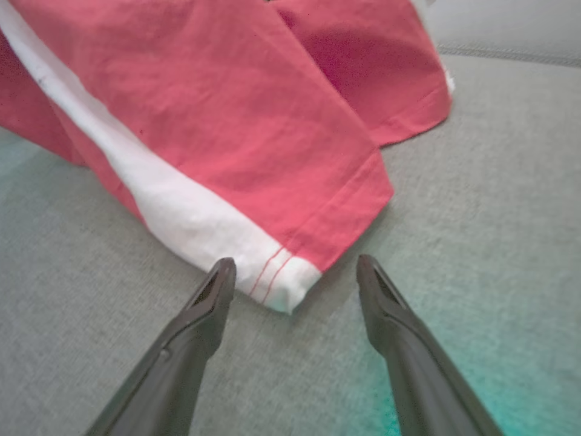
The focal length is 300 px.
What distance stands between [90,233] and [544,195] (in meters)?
0.220

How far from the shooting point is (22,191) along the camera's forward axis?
199 millimetres

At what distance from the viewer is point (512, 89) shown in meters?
0.188

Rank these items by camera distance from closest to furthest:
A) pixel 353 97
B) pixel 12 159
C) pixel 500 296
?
pixel 500 296 < pixel 353 97 < pixel 12 159

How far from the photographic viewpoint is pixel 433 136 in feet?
0.560

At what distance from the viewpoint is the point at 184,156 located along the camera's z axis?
144mm

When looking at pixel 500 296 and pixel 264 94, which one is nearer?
pixel 500 296

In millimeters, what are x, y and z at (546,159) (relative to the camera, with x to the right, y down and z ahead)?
(124, -28, 144)

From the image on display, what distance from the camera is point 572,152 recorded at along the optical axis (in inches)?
5.69

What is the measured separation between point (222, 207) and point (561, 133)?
178 millimetres

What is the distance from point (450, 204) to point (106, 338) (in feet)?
0.514

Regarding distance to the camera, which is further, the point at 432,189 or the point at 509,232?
the point at 432,189

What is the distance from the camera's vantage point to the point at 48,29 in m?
0.162

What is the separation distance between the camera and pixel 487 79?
200mm

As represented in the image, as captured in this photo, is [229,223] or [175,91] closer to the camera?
[229,223]

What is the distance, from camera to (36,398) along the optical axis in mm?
107

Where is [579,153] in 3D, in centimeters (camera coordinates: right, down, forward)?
(14.2, -3.2, 14.4)

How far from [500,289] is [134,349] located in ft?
0.455

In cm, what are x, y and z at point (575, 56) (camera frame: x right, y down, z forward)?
(37.2, -21.2, 38.6)

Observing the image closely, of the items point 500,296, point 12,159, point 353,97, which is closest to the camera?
point 500,296

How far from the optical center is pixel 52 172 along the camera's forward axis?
0.676 ft

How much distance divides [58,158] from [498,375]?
283 mm
